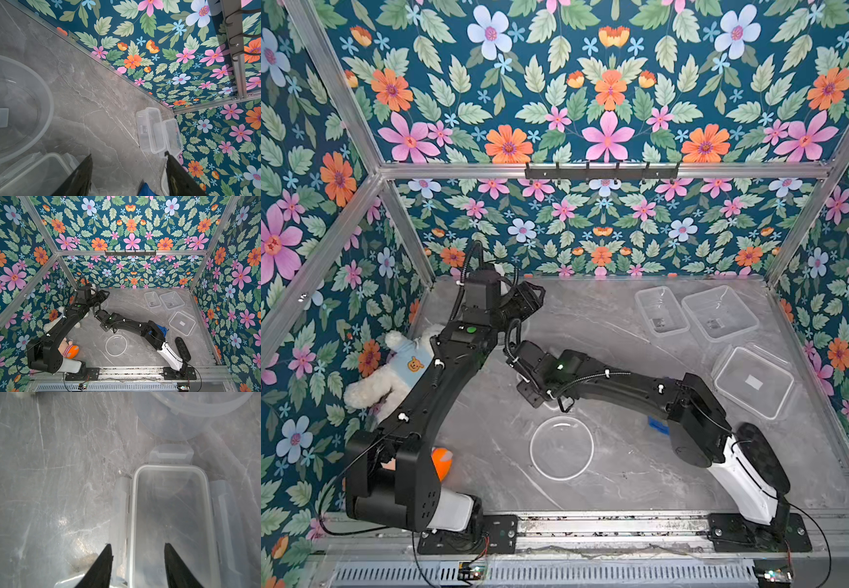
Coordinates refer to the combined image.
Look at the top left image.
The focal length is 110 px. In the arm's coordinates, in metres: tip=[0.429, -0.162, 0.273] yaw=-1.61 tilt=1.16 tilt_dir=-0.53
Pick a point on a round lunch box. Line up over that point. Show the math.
Round lunch box: at (14, 108)
Spot straight below the gripper: (50, 159)
Error right in the image ≈ -0.091 m
Error up in the image ≈ 0.090 m
Image right, in the arm's axes = (cos(yaw), sin(yaw)) = (cos(-1.61), sin(-1.61)) = (-0.039, -0.999)
Image up, in the arm's axes = (-sin(yaw), cos(yaw)) = (0.999, -0.039)
Move = error right × image right + error up × image up = -0.091 × (-0.039, -0.999) + 0.090 × (0.999, -0.039) = (0.093, 0.087) m
Goal = tip + move = (0.429, -0.162) + (0.093, 0.087) = (0.522, -0.075) m
Distance to move = √(0.093² + 0.087²) = 0.127 m
Lined up to begin with (within 0.02 m)? 0.127 ≥ 0.02, so no
